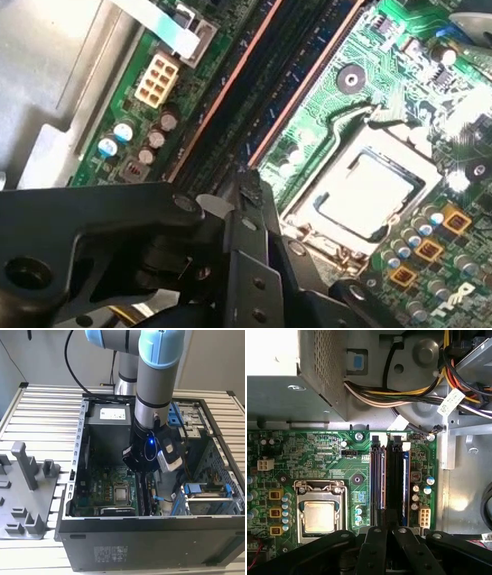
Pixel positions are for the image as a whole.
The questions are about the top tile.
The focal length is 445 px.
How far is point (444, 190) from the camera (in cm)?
20.4
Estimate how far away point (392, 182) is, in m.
0.20
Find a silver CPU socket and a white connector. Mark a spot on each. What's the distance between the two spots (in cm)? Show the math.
Silver CPU socket: pixel (369, 190), depth ≈ 20.0 cm
White connector: pixel (156, 80), depth ≈ 17.0 cm
Offset in the image plane ≈ 10.0 cm
Depth offset = 20.0 - 17.0 = 3.0 cm
Distance = √(offset in the image plane² + depth offset²) = √(10.0² + 3.0²) = 10.4 cm
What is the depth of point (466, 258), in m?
0.22
